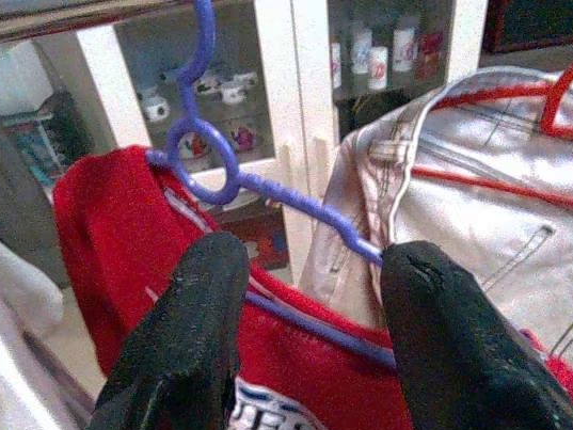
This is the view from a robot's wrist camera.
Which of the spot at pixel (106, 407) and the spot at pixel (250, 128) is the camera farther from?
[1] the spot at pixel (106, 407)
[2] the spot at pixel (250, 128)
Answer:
[2]
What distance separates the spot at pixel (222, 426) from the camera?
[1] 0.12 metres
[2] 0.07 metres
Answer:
[2]
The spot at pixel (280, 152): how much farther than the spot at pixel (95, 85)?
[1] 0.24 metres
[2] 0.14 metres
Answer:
[2]
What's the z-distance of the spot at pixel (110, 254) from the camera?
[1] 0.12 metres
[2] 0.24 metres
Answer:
[2]
